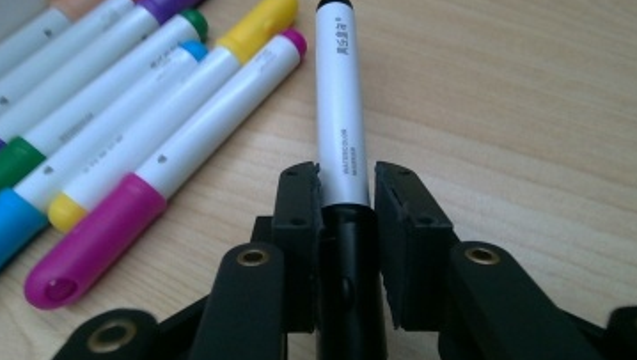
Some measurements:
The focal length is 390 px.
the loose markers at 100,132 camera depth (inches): 5
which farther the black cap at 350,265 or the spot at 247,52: spot at 247,52
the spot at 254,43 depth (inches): 6
